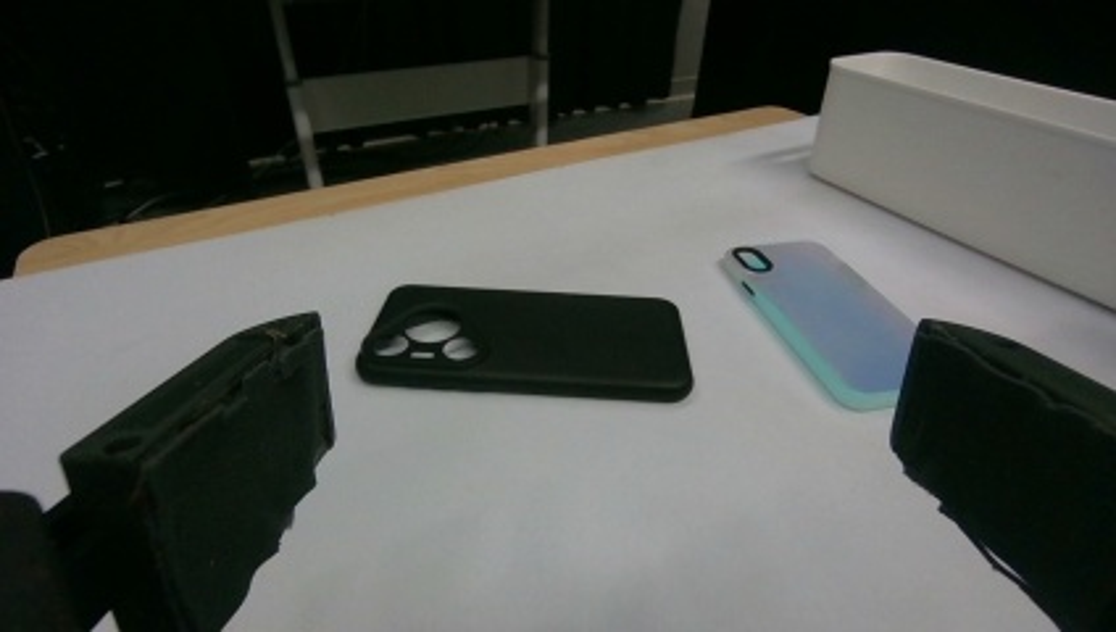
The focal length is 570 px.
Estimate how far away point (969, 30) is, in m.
1.004
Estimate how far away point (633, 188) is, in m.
0.476
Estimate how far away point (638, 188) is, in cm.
47.6
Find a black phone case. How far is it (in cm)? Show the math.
Location: (527, 346)
Edges: (368, 333), (686, 351)
Size in pixels = sqrt((686 - 368)^2 + (351 - 333)^2) = 319 px
Physical size: about 16.1 cm
Depth = focal length * physical size / size in pixels = 570 * 16.1 / 319 = 28.8 cm
